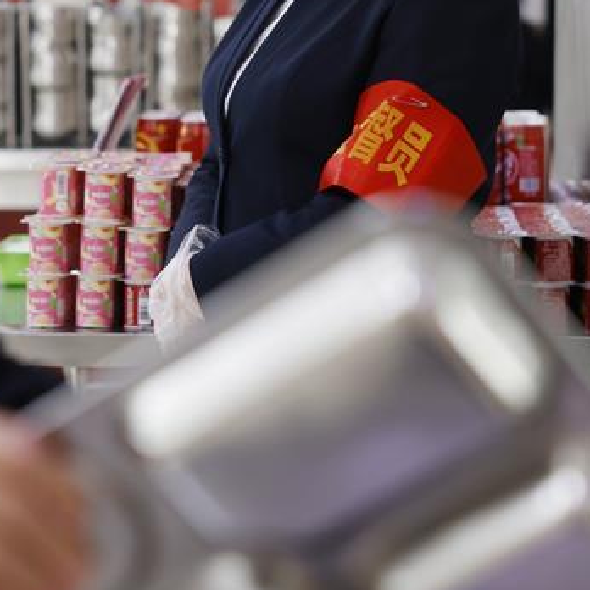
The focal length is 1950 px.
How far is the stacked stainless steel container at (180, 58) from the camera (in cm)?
471.5
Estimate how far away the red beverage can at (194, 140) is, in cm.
359.0
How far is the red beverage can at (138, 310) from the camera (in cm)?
305.1
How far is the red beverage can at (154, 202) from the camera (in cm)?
308.6
